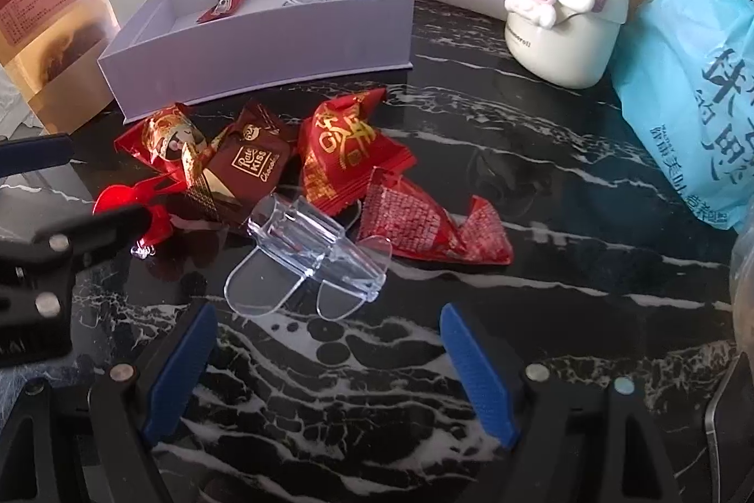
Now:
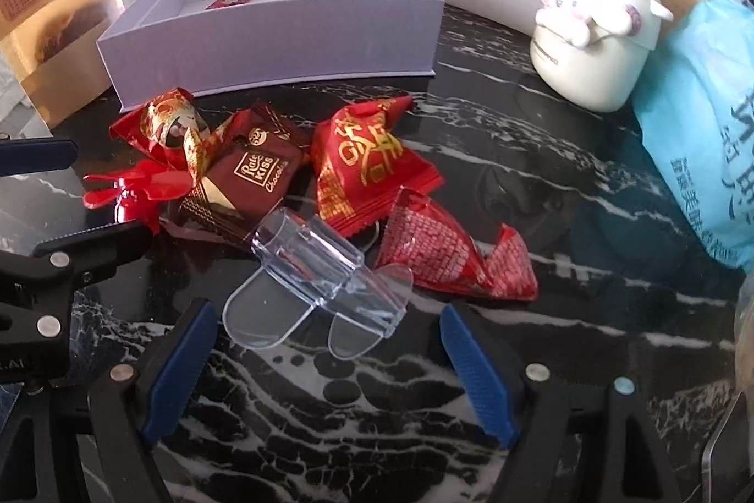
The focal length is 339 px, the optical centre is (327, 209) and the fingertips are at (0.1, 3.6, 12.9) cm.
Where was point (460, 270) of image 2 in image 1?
[433, 238]
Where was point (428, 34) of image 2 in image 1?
[402, 30]
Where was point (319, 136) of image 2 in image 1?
[304, 130]
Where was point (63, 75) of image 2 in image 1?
[67, 93]
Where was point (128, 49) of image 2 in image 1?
[127, 65]
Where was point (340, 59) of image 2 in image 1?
[323, 59]
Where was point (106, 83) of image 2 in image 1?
[109, 98]
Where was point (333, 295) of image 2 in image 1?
[319, 265]
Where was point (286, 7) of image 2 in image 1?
[271, 16]
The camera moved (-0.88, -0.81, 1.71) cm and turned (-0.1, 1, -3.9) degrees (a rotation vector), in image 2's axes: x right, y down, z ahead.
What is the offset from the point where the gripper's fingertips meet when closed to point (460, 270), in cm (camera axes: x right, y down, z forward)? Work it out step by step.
In image 1: (433, 238)
Lens distortion: too large to triangulate
Depth by eye ≈ 11.5 cm
Right of the camera ≈ 4.8 cm
Down from the camera ≈ 2.2 cm
From the fingertips = (right, down, depth) - fingertips = (4.8, 2.2, 11.5) - (0.1, 3.6, 12.9) = (4.7, -1.4, -1.4) cm
Between the fingers? maybe
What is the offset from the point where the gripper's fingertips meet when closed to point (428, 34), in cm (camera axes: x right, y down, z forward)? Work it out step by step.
In image 1: (402, 30)
Lens distortion: too large to triangulate
Depth by eye ≈ 19.1 cm
Right of the camera ≈ 6.5 cm
Down from the camera ≈ -11.3 cm
From the fingertips = (right, down, depth) - fingertips = (6.5, -11.3, 19.1) - (0.1, 3.6, 12.9) = (6.4, -14.9, 6.2) cm
Between the fingers? no
